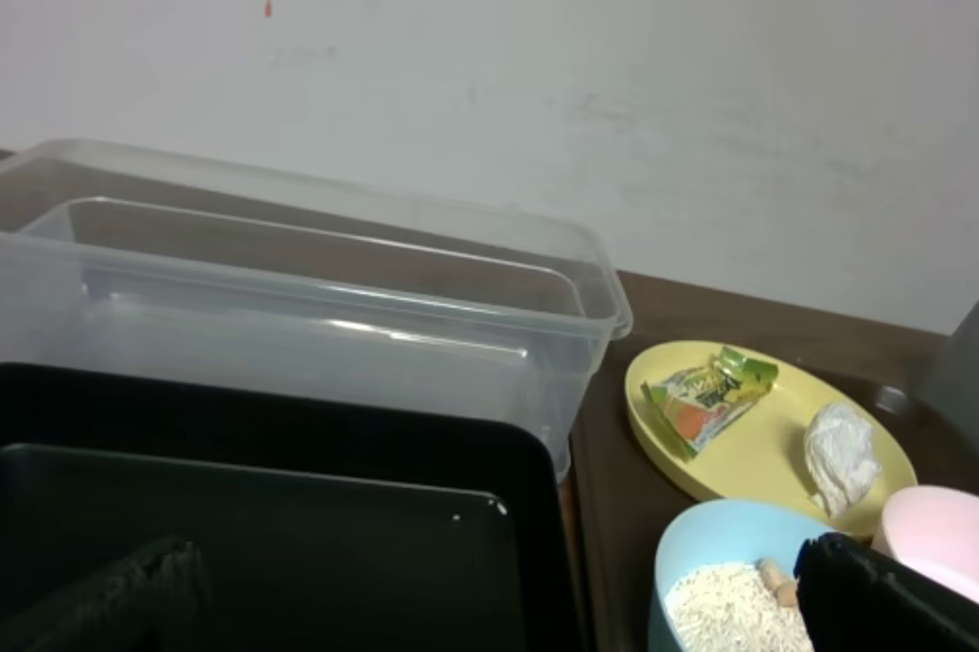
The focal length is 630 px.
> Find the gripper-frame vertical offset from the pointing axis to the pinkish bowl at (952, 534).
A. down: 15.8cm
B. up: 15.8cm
A
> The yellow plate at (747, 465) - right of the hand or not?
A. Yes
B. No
A
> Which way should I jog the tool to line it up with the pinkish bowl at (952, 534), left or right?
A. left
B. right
B
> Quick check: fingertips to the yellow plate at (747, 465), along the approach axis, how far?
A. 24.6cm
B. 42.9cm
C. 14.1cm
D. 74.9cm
A
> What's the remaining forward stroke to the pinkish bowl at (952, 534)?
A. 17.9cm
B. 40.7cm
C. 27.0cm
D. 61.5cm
A
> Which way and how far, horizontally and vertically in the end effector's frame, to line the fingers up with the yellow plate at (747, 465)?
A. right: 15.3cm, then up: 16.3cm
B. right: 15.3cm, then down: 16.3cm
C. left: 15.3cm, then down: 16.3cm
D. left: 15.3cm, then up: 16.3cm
B
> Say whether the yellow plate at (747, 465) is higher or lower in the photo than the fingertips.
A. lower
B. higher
B
